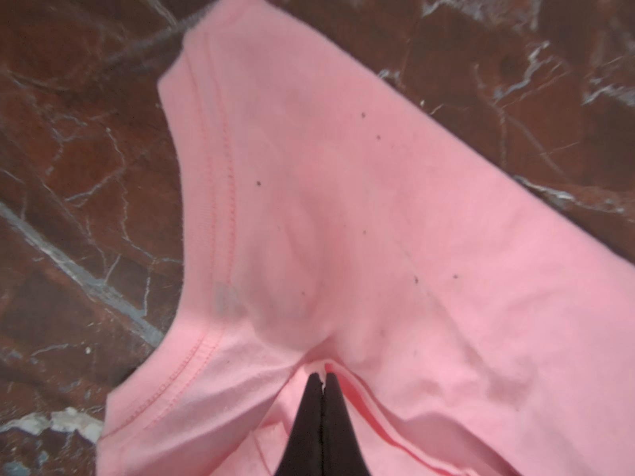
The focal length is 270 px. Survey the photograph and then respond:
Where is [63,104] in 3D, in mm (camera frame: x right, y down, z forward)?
(-105, -52, 113)

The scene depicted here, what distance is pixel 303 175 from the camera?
12.1 cm

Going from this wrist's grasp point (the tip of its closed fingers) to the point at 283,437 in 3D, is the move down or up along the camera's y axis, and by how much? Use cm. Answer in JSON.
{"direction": "down", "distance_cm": 3.9}

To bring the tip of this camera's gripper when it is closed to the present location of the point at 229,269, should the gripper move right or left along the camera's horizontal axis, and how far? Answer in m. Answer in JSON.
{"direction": "left", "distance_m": 0.042}

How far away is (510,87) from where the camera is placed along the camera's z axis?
0.406 ft

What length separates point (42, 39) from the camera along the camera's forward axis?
0.359 ft

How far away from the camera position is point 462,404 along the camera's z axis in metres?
0.13

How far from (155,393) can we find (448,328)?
142 mm

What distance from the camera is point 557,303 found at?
131 mm

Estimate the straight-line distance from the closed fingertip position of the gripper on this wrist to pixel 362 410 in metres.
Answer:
0.05

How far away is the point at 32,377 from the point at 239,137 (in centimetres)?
13.9

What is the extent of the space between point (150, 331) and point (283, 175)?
0.300 feet

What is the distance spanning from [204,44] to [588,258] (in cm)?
20.5

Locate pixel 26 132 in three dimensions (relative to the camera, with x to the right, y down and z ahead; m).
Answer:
(-0.121, -0.041, 0.113)

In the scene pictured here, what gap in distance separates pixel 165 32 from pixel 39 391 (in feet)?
0.53

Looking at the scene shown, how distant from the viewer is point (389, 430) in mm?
132

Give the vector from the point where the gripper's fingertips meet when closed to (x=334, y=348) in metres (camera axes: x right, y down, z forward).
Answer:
(0.007, -0.001, 0.034)

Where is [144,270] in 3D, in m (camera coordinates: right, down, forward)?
(-0.078, 0.014, 0.123)

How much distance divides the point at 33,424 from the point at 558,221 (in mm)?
268

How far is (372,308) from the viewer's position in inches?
4.98

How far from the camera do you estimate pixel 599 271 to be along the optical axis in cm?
13.3

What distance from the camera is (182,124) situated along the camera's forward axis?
116mm
